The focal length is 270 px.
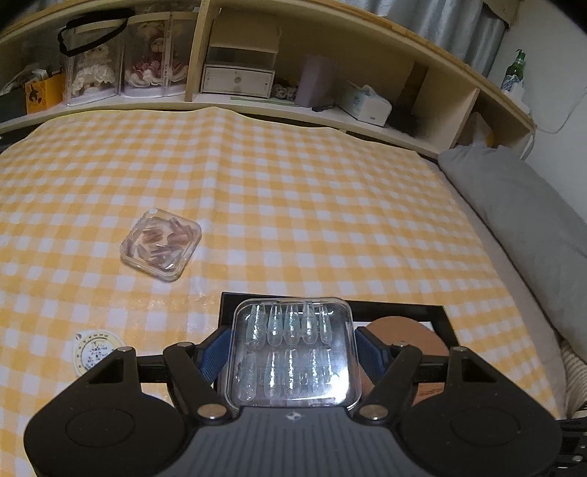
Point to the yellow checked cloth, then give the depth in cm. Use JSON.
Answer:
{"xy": [330, 220], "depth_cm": 36.8}

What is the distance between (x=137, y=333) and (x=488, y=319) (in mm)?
440

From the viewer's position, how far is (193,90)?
0.461 meters

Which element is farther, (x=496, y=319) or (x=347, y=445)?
(x=496, y=319)

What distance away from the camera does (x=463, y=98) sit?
0.550 meters

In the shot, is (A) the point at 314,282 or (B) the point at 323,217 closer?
(A) the point at 314,282

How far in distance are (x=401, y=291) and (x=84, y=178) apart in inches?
18.00

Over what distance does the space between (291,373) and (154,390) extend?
12.8 centimetres

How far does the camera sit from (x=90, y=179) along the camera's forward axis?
295mm

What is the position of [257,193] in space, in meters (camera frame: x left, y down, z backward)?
(0.049, -0.103, -0.368)

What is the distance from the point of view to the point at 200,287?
0.256 m

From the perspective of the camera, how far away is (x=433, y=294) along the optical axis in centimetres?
32.6

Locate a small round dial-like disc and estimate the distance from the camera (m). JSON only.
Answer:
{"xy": [96, 352], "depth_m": 0.170}

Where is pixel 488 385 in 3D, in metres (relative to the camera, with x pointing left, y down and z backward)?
(-0.059, 0.036, -0.062)

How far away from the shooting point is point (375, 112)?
2.027ft

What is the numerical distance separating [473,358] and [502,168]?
0.717m

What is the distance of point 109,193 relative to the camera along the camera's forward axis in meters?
0.290

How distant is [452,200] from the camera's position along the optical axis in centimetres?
53.4

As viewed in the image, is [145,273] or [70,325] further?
[145,273]
